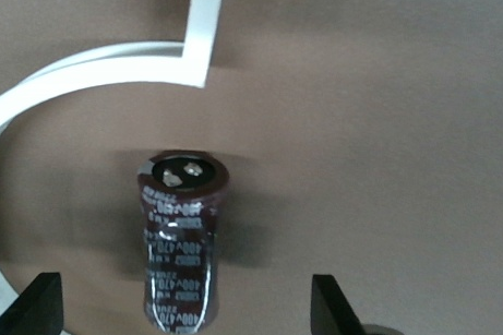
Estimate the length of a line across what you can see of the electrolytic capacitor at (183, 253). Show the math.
Real span ≈ 6.7 cm
Edge pixels: (183, 151), (183, 334)
Span in the image = 334 - 151 = 183 px
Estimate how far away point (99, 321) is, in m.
0.192
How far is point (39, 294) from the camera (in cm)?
13.4
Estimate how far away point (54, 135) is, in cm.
15.0
